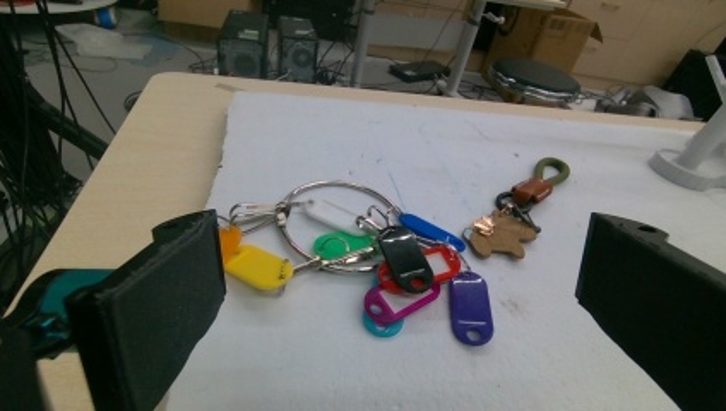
Trimming one side off the image so that the orange tag at (230, 233) stays in, which side goes, the left or right?

Right

If you index the photo as a matrix with rows counted from the top, does the orange tag at (230, 233) sit in an earlier row than the blue tag at (473, 324)?

Yes

Would the test x > width / 2 evaluate to true for the orange tag at (230, 233)?

No

Working up from the photo's lower edge, would the orange tag at (230, 233) be met sooner than the blue tag at (473, 324)?

No

